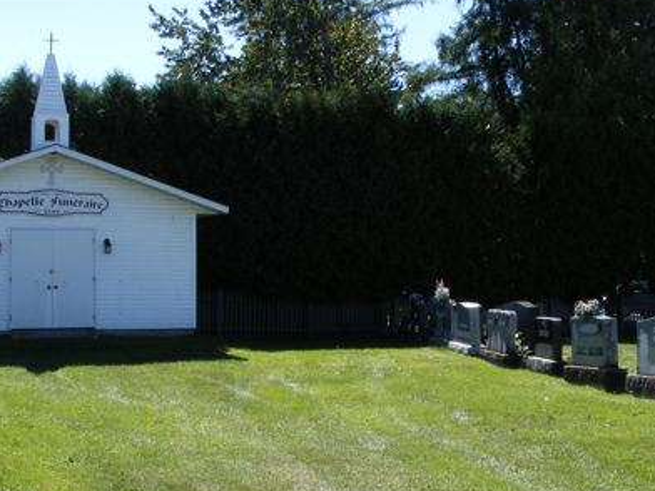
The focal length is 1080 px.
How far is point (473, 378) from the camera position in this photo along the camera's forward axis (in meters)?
17.1

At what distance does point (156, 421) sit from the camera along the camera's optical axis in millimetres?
12624

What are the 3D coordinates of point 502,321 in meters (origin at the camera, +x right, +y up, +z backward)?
(3.18, -1.38, -19.70)

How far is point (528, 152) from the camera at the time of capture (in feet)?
102

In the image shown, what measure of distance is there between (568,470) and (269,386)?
21.9 feet

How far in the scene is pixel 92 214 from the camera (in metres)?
25.0

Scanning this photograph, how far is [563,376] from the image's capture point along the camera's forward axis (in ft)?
57.1

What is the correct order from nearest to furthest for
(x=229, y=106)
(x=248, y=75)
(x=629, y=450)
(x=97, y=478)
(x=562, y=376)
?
(x=97, y=478), (x=629, y=450), (x=562, y=376), (x=229, y=106), (x=248, y=75)

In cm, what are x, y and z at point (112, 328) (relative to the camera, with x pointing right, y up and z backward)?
(-505, -194, -2529)

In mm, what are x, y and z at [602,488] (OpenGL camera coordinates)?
(2480, -2193, -9790)

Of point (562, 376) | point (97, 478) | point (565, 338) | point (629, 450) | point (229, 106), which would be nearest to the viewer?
point (97, 478)

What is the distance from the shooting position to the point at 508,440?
39.2 feet

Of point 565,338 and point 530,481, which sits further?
point 565,338

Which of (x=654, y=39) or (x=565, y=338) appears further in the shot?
(x=654, y=39)

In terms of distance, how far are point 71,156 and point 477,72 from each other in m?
15.9

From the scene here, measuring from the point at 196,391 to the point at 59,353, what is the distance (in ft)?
19.9

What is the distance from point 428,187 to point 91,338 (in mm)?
10396

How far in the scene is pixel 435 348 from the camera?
77.1 ft

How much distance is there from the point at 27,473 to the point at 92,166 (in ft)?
53.6

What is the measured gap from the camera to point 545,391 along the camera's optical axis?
15.5 metres

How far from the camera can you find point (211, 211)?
84.2 feet

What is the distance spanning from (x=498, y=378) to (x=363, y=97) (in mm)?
13969
